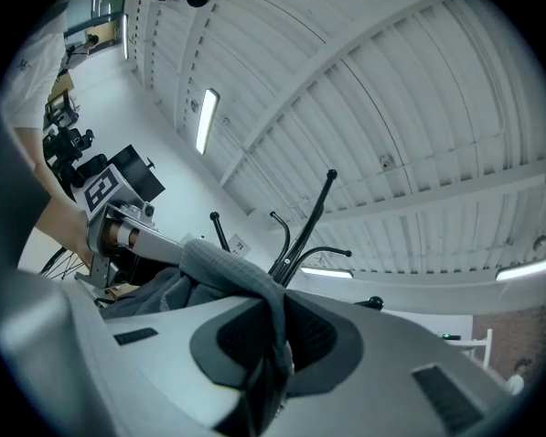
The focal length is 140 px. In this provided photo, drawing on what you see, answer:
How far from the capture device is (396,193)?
1.146 m

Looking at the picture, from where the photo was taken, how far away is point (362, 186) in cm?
135.6

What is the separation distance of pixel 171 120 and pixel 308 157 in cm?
330.8

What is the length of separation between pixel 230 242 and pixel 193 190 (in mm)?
1345

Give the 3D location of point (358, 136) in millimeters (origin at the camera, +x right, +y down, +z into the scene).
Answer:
(788, -760, 1048)

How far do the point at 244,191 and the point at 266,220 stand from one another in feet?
2.810

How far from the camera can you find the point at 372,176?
3.942 ft

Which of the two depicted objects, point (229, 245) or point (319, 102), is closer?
point (319, 102)

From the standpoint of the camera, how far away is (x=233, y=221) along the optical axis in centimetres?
300.8

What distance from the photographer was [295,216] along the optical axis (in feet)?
7.896

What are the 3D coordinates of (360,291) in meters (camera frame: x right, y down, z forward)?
(1.896, 1.594, 2.478)

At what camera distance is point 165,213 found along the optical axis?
2283 millimetres

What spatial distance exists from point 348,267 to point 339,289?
788 millimetres

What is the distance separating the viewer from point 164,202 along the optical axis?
2.298 meters

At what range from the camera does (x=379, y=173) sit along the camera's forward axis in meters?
1.142

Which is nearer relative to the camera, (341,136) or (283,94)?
(283,94)

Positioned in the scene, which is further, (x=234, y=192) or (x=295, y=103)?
(x=234, y=192)

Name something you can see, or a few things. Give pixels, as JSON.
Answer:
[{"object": "cloth", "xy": [244, 277]}]
